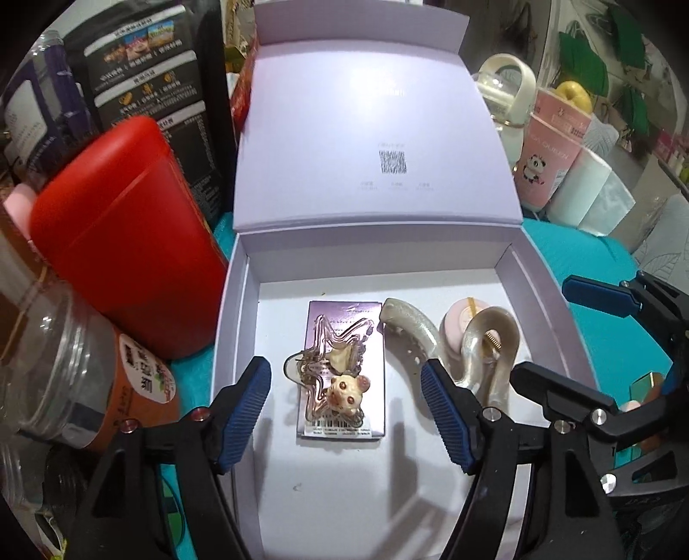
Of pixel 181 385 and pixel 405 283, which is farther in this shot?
pixel 405 283

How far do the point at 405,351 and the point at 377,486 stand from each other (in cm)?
9.3

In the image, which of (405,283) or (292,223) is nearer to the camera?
(292,223)

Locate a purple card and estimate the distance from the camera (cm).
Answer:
(340, 426), 13.3 cm

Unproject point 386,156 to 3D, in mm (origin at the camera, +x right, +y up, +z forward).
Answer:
(31, 96, 169)

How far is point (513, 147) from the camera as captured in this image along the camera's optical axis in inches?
8.45

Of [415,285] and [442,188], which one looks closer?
[442,188]

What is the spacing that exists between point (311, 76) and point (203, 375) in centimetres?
25.8

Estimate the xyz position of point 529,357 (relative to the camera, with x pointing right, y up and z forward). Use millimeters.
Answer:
(150, -53, 169)

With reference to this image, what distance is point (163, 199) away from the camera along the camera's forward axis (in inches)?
4.15

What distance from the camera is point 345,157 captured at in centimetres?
16.7

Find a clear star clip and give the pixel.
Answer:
[331,366]

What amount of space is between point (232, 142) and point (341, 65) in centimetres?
12.2

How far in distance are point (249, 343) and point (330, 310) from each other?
5.8 cm

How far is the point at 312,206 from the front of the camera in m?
0.164

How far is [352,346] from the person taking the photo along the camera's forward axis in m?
0.140

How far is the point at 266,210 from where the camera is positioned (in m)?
0.162

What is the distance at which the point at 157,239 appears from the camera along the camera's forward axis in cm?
10.8

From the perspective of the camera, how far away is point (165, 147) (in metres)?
0.102
